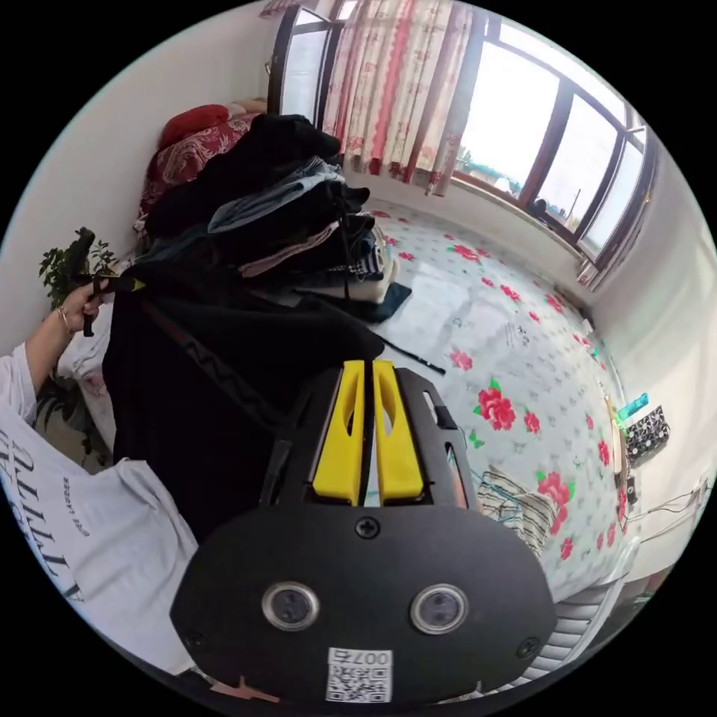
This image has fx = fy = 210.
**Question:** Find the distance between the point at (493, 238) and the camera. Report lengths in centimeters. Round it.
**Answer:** Around 123 centimetres.

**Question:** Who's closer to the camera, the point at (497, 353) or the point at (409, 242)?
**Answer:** The point at (497, 353).

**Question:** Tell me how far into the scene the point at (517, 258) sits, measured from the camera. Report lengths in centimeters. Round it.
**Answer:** Around 124 centimetres.

